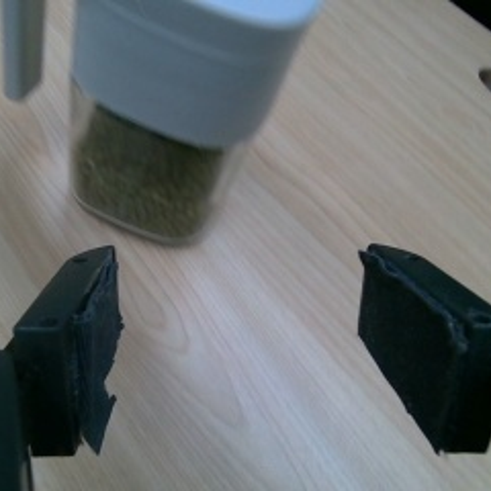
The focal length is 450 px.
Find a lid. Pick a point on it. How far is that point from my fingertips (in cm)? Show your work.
Where the fingertips would meet: pixel (237, 271), depth ≈ 11.2 cm
Lid: pixel (183, 60), depth ≈ 13.3 cm
Forward = object depth - fingertip depth = 13.3 - 11.2 = 2.1 cm
Right of the fingertips ≈ -1.4 cm
Down from the fingertips ≈ -6.2 cm
Distance = √(forward² + right² + down²) = √(2.1² + (-1.4)² + (-6.2)²) = 6.7 cm
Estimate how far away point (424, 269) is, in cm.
8.5
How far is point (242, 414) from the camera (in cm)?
17.7
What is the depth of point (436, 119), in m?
0.337
